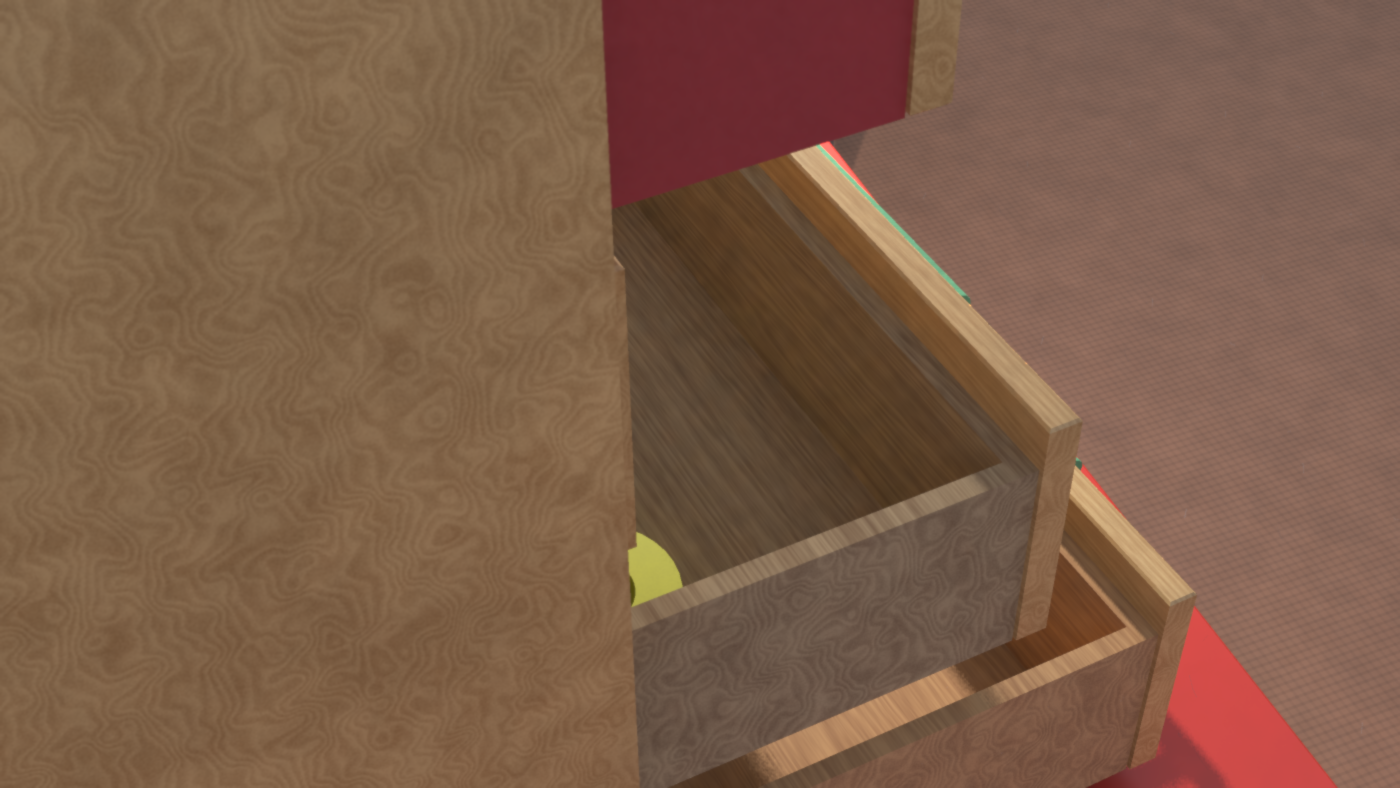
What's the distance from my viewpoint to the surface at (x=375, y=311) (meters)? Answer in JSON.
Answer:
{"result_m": 0.384}
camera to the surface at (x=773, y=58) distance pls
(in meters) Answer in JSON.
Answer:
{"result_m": 0.422}
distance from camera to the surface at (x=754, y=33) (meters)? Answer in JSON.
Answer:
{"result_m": 0.415}
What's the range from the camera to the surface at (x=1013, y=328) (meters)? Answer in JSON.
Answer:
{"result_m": 2.199}
